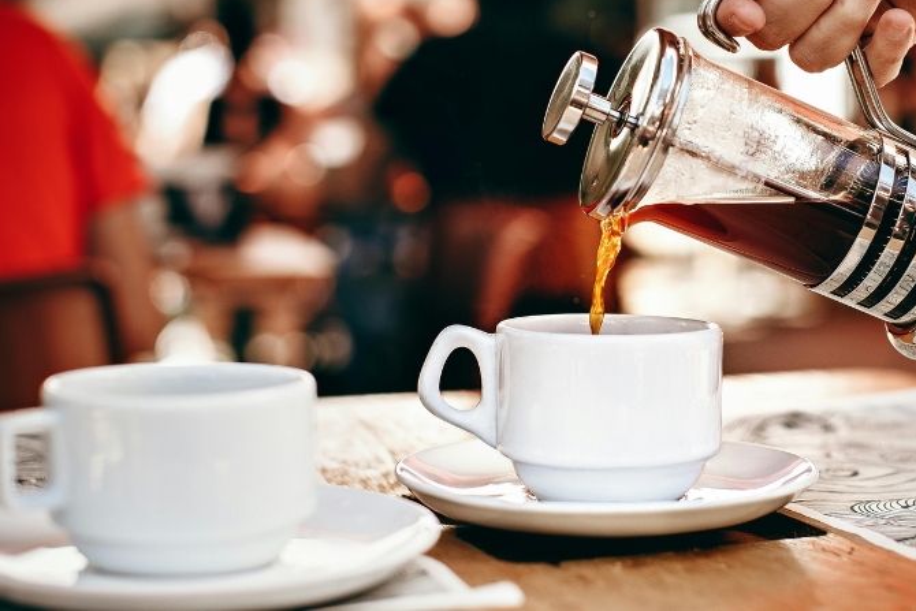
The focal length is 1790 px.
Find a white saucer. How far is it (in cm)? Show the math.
Location: (518, 510)
Edges: (395, 473), (801, 490)
Size in pixels = sqrt((801 - 395)^2 + (490 - 473)^2) = 406 px
True size ≈ 14.7 cm
Depth = focal length * true size / size in pixels = 1790 * 14.7 / 406 = 64.8 cm
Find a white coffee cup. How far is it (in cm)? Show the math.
Location: (592, 402)
Edges: (420, 383), (721, 418)
Size in pixels = sqrt((721 - 420)^2 + (418 - 383)^2) = 303 px
True size ≈ 10.7 cm
Depth = focal length * true size / size in pixels = 1790 * 10.7 / 303 = 63.2 cm
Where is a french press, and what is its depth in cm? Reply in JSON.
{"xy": [790, 181], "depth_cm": 65.0}
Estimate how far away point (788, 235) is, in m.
0.670
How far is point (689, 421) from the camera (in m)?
0.635
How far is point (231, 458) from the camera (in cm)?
54.0
